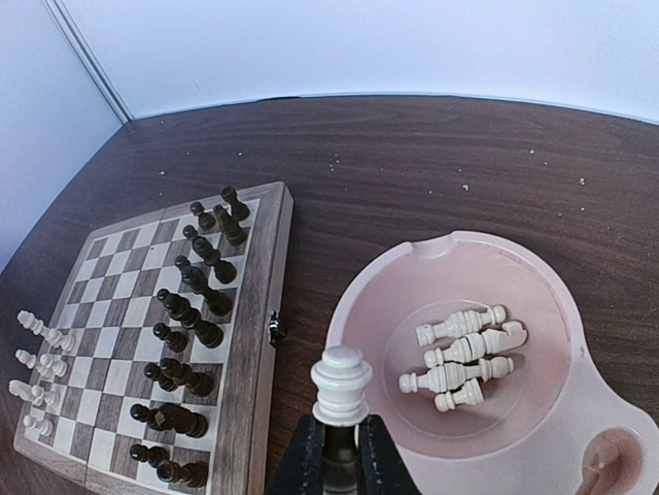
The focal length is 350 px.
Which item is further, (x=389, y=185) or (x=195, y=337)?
(x=389, y=185)

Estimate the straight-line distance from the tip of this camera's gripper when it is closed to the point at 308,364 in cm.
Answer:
14.2

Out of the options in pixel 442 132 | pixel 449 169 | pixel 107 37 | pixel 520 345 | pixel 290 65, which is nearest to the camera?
pixel 520 345

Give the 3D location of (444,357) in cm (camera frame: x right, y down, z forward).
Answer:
(6.5, 6.7, 19.3)

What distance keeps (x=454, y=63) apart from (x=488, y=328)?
336 mm

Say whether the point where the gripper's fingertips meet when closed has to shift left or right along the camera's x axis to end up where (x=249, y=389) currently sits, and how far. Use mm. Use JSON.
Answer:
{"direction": "left", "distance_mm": 55}

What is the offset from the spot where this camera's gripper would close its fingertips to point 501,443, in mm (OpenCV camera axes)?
(75, 37, 37)

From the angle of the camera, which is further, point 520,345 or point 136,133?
point 136,133

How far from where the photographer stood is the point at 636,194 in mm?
231

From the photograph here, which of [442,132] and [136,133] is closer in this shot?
[442,132]

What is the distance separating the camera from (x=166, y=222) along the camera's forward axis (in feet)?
1.107

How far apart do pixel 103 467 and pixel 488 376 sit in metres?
0.275

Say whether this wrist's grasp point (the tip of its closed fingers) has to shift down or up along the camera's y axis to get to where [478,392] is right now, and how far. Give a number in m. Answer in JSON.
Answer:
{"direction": "down", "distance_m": 0.027}

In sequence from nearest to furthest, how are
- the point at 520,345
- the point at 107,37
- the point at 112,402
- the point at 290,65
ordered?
the point at 520,345 → the point at 112,402 → the point at 290,65 → the point at 107,37

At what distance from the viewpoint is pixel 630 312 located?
0.586 ft

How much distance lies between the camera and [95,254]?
0.348 meters

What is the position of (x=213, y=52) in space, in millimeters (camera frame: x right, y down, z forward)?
(-205, -326, 507)

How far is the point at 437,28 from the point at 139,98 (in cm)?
66.8

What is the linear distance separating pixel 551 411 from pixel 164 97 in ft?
2.620

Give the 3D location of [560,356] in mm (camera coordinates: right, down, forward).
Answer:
(117, 57, 148)

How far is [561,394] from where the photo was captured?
0.128 m

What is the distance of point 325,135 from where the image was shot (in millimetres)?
399

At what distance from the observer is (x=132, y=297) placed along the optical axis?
0.282m

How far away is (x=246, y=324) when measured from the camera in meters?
0.234

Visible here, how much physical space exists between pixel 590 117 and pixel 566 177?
0.123 meters

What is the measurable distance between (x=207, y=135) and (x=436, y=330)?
449 millimetres

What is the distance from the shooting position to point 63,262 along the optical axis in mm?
411
